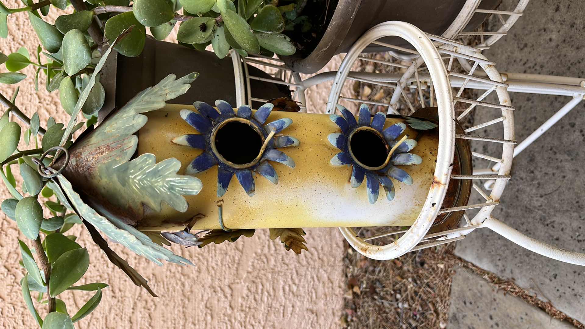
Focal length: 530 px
**Question:** How far are the metal leaf decoration at x=120, y=230 and the blue metal flower at x=224, y=165 from each other?
**Answer:** Around 10.4 cm

**Question:** how far away is the white wire hoop at x=443, y=133 from the camera in this shot
**Answer:** Around 45.5 cm

**Question:** How far away does the metal hanging ring sit from the point where this was shot?
**Answer:** Around 45.2 cm

**Question:** Need depth of the blue metal flower at x=224, y=165 from the camera.
**Answer:** Around 46.8 cm

**Question:** From this vantage point, how far off is the metal leaf decoration at x=120, y=230?
**Answer:** Around 42.3 cm

**Question:** Quick one: the spot at x=465, y=167 or the spot at x=195, y=58, which is farther out from the camera?
**Answer:** The spot at x=195, y=58

